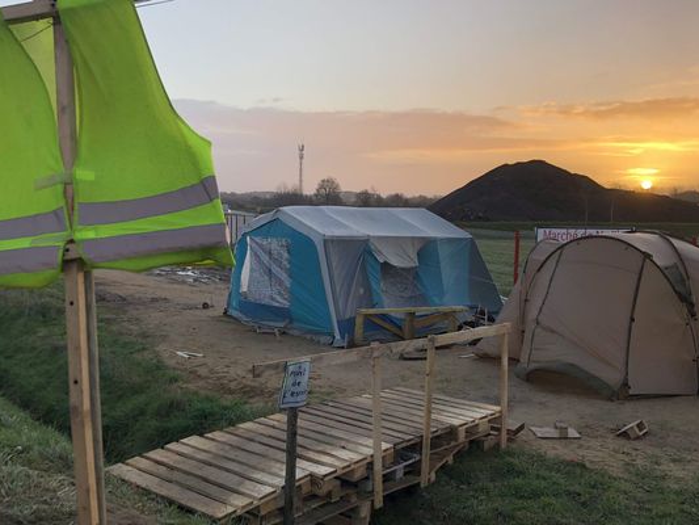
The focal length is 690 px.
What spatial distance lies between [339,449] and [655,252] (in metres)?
6.45

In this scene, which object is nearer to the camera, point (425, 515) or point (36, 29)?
point (36, 29)

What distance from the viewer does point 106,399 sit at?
32.4 ft

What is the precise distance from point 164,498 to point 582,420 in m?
5.58

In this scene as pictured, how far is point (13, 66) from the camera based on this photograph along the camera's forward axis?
9.73 ft

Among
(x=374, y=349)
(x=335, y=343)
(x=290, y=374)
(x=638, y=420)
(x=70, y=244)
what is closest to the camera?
(x=70, y=244)

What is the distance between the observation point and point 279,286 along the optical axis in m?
13.6

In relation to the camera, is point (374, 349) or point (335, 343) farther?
point (335, 343)

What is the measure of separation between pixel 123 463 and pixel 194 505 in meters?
1.08

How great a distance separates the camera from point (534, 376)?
1029 cm

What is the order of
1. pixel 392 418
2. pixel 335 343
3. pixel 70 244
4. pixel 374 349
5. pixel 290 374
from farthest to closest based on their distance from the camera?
pixel 335 343
pixel 392 418
pixel 374 349
pixel 290 374
pixel 70 244

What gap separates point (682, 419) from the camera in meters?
8.62

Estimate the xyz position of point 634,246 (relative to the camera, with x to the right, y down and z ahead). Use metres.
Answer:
(4.15, -0.24, 10.06)

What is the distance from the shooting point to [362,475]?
226 inches

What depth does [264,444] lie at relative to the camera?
5.97 metres

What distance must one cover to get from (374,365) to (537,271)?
637 centimetres

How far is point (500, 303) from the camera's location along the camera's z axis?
14823 millimetres

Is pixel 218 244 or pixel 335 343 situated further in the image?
pixel 335 343

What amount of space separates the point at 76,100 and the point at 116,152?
1.01ft

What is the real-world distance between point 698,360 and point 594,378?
1.55m

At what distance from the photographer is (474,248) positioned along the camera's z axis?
47.8 feet

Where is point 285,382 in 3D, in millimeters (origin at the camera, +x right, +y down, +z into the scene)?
(-416, 776, 4429)

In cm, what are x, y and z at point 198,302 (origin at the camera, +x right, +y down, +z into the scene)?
(-381, 101, 1725)
